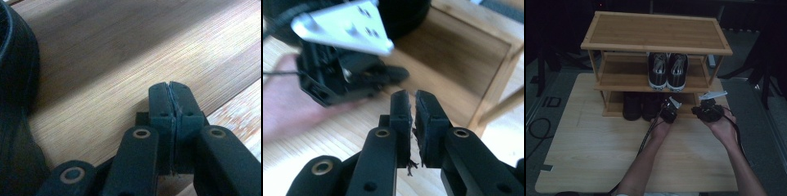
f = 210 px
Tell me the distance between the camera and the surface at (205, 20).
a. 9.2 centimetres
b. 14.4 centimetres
b
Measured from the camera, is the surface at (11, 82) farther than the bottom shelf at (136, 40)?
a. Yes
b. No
b
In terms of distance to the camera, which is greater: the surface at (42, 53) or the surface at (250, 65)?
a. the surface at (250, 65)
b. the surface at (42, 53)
b
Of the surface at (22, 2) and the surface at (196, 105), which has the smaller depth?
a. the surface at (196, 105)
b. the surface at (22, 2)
a
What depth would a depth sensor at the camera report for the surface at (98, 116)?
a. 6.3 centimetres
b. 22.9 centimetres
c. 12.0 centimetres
c
